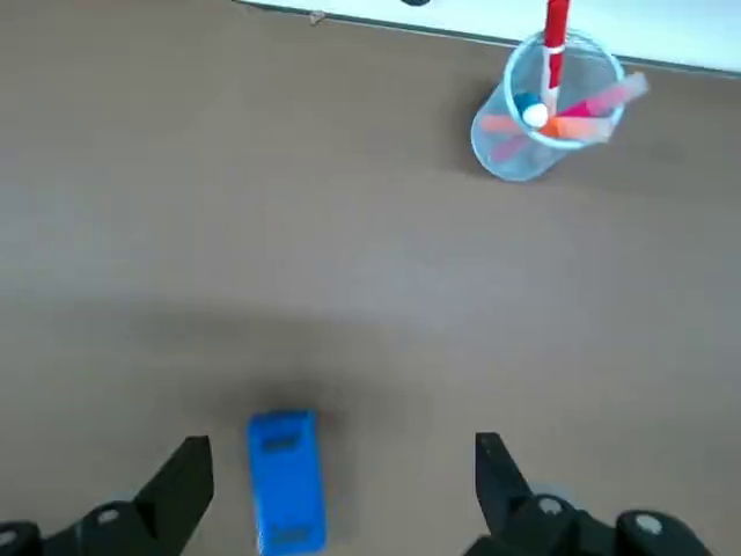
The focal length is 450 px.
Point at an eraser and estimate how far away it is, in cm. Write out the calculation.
Pixel: (286, 480)
Opposite edges: (250, 487), (322, 478)
Apparent size = √((322 − 250)² + (487 − 478)²) = 73 px
Real size ≈ 5.7 cm
Distance = focal length × real size ÷ apparent size = 450 × 5.7 ÷ 73 = 35.1 cm
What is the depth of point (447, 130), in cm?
40.8
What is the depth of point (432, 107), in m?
0.409
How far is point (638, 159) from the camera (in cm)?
41.1
